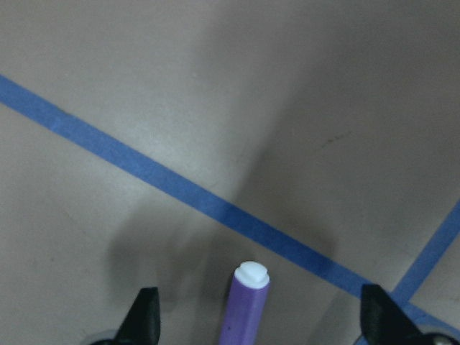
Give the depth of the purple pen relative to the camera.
About 141 millimetres.
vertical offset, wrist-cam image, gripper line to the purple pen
15 millimetres up.
